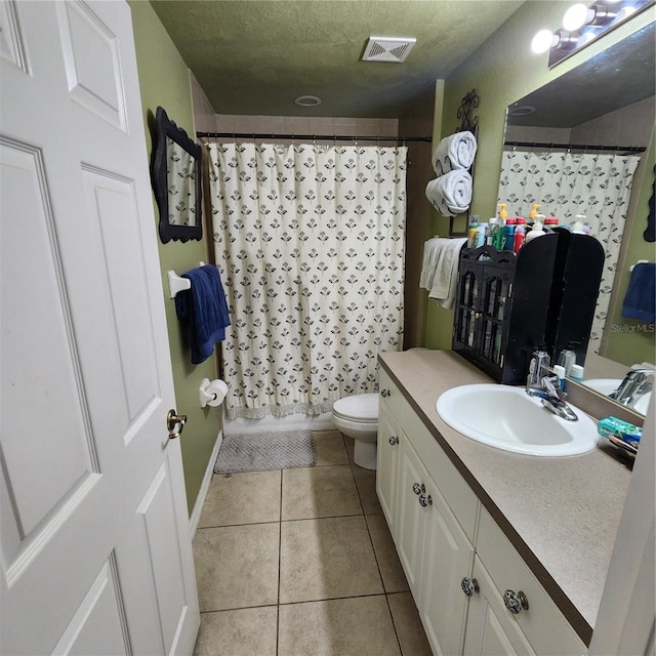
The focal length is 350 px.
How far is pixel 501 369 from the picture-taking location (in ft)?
4.46

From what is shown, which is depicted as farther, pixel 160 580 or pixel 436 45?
pixel 436 45

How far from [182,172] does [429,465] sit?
5.43ft

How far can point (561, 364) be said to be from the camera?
1267 mm

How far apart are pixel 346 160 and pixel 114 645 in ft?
7.68

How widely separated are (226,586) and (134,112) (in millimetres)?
1771

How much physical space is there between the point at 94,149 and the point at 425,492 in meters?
1.28

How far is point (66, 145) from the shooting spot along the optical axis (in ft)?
1.91

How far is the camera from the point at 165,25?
151 centimetres

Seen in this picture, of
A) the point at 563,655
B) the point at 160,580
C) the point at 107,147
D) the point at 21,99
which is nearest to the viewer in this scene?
the point at 21,99

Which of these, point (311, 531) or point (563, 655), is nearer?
point (563, 655)

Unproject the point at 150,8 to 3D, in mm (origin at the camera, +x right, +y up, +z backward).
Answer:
(-705, 1266, -1388)

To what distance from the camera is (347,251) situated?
2.35m

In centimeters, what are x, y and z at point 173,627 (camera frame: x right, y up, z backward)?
(-46, -90, -105)

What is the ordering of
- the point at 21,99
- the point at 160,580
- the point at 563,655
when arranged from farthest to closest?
the point at 160,580
the point at 563,655
the point at 21,99

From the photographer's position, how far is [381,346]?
8.38 feet

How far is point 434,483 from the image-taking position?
43.2 inches

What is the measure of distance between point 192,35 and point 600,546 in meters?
2.27

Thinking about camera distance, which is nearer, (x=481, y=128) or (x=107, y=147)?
(x=107, y=147)

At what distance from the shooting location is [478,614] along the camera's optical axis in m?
0.84

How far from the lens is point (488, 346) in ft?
4.82

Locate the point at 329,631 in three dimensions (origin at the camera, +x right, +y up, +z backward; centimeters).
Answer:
(1, -115, -133)

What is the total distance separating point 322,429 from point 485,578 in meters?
1.95
